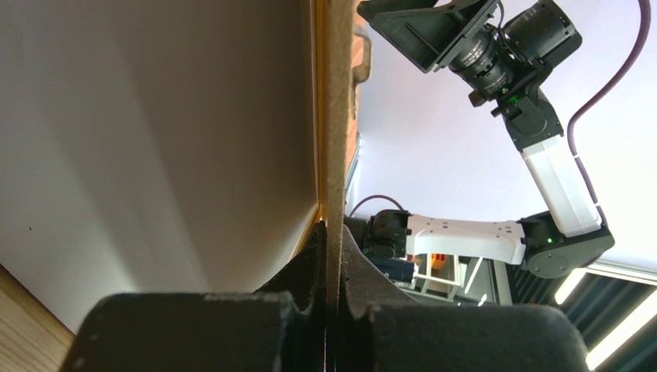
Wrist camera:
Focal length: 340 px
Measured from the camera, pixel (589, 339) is 260 cm away.
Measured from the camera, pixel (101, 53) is 12 cm away.
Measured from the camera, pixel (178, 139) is 17 cm away.
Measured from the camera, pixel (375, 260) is 63 cm away.
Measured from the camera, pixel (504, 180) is 85 cm away.
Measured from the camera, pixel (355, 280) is 8 cm away.
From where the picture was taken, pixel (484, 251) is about 56 cm away.
